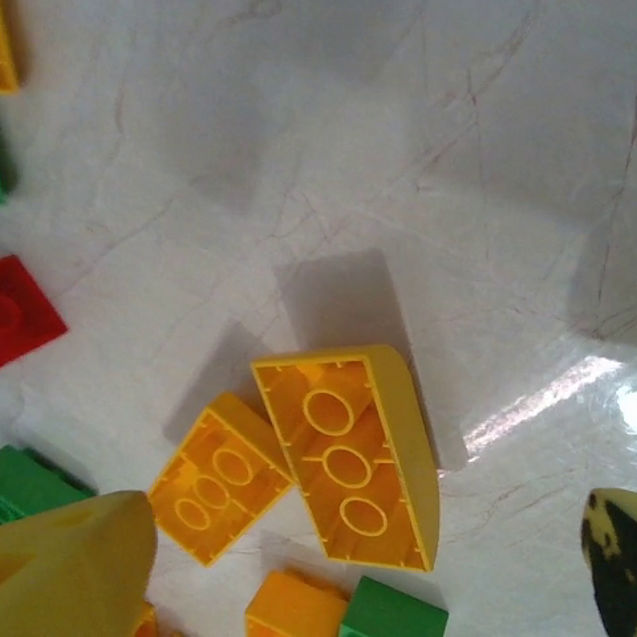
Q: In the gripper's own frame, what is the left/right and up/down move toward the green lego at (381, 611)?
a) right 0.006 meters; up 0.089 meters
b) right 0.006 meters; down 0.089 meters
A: b) right 0.006 meters; down 0.089 meters
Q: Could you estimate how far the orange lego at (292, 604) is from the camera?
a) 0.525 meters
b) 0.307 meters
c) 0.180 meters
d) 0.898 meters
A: c) 0.180 meters
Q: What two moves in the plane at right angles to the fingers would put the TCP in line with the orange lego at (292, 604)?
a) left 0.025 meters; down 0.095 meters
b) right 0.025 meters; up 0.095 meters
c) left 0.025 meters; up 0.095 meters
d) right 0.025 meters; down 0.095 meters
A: a) left 0.025 meters; down 0.095 meters
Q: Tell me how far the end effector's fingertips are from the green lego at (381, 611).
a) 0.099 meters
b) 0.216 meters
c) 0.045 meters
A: a) 0.099 meters
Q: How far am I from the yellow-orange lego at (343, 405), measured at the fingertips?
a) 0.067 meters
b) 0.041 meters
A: b) 0.041 meters
